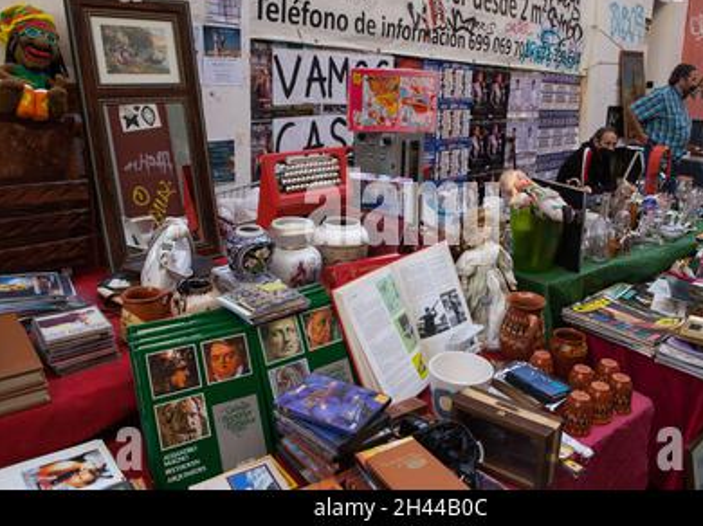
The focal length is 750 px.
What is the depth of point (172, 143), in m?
1.872
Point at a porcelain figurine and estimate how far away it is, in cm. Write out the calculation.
Position in the image: (485, 278)
Edges: (476, 209), (494, 348)
Size in pixels = sqrt((494 - 476)^2 + (348 - 209)^2) = 140 px
Actual size ≈ 33.5 cm
Depth = focal length * actual size / size in pixels = 750 * 33.5 / 140 = 179.5 cm
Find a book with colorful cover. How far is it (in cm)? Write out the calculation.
Position in the image: (334, 404)
Edges: (278, 399), (383, 409)
Size in pixels = sqrt((383 - 278)^2 + (409 - 399)^2) = 105 px
Actual size ≈ 18.7 cm
Depth = focal length * actual size / size in pixels = 750 * 18.7 / 105 = 133.6 cm
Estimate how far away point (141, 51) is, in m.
1.812
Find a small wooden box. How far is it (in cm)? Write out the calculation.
Position in the image: (511, 438)
Edges: (458, 393), (554, 471)
Size in pixels = sqrt((554 - 458)^2 + (471 - 393)^2) = 124 px
Actual size ≈ 22.2 cm
Depth = focal length * actual size / size in pixels = 750 * 22.2 / 124 = 134.3 cm
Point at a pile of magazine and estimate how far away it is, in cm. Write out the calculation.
Position in the image: (622, 317)
Edges: (563, 308), (673, 330)
Size in pixels = sqrt((673 - 563)^2 + (330 - 308)^2) = 112 px
Actual size ≈ 28.9 cm
Depth = focal length * actual size / size in pixels = 750 * 28.9 / 112 = 193.5 cm
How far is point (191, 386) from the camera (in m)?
1.377
